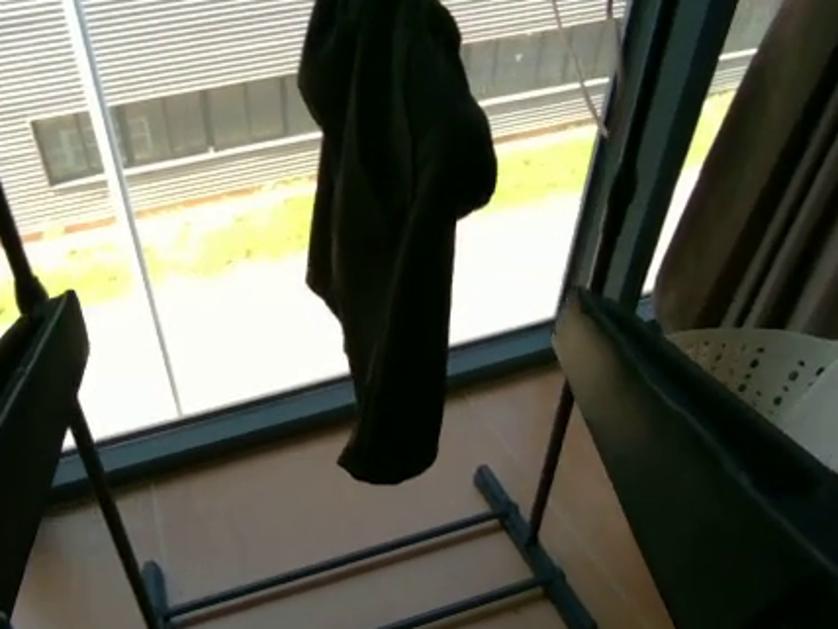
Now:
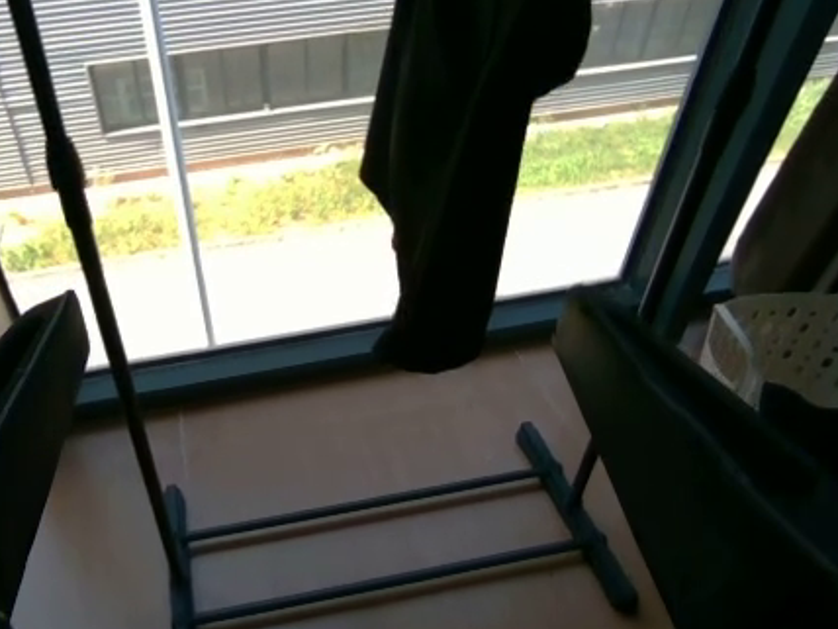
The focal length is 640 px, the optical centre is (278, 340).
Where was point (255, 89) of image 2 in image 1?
[199, 133]
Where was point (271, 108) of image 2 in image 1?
[215, 151]
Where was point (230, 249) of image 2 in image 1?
[186, 293]
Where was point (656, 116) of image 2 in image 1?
[582, 135]
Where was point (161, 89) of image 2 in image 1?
[104, 139]
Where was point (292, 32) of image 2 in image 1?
[231, 76]
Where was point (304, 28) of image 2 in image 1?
[242, 72]
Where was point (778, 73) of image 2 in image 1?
[693, 98]
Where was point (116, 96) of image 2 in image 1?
[60, 149]
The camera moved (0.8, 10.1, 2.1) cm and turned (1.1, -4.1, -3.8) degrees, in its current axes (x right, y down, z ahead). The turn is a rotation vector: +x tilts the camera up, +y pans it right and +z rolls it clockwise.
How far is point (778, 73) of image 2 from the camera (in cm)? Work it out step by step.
Match in image 1: (693, 98)
Lens distortion: small
Without the rotation = (693, 98) rotated by (-1.1, 4.1, 3.8) degrees = (774, 131)
Shift in y = 131 − 73 = 58 px
Pixels from centre = 131 − 340 = -209 px
Depth = (focal length × move down − pixels from centre × move ahead) / shift = (640 × 10.1 − (-209) × 2.1) / 58 = (6464 − (-438.9)) / 58 = 6902.9 / 58 = 119.0 cm
